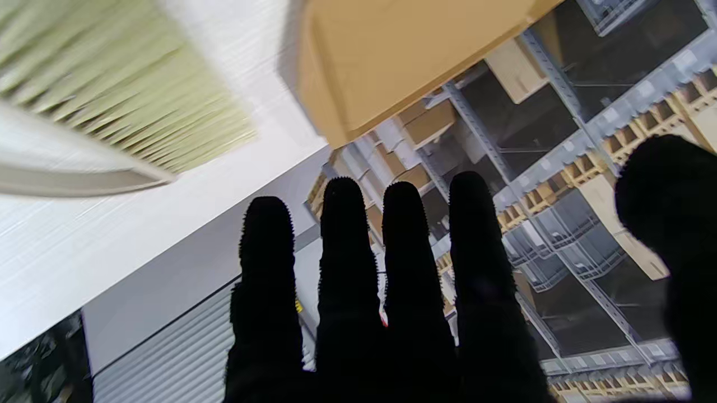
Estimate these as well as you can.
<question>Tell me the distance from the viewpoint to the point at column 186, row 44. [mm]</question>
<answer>Around 171 millimetres.</answer>
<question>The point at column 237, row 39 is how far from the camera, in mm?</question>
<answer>Around 188 millimetres.</answer>
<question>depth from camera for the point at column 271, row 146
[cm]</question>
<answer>Around 31.5 centimetres.</answer>
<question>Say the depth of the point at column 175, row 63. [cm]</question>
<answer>Around 17.6 centimetres.</answer>
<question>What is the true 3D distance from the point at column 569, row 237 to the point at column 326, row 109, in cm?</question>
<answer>Around 43.7 centimetres.</answer>
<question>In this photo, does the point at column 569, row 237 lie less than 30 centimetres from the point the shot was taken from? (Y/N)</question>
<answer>N.</answer>
